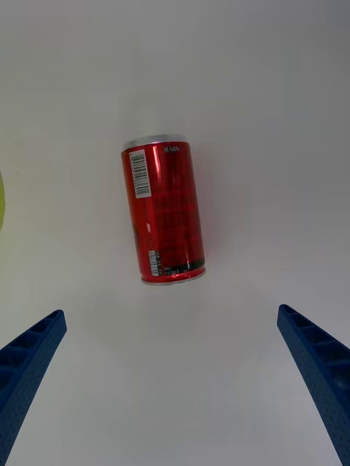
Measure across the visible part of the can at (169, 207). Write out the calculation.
Real size ≈ 5.1 cm
Endpoints: (130, 213), (198, 204)
Size in the image = sqrt((198 - 130)^2 + (213 - 204)^2) = 69 px
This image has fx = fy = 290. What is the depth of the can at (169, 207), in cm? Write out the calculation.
Depth = focal length * real size / size in the image = 290 * 5.1 / 69 = 21.4 cm
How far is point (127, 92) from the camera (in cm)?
24.4
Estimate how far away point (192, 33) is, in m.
0.220
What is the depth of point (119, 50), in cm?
24.0
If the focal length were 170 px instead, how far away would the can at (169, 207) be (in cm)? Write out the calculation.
Depth = focal length * real size / size in the image = 170 * 5.1 / 69 = 12.6 cm
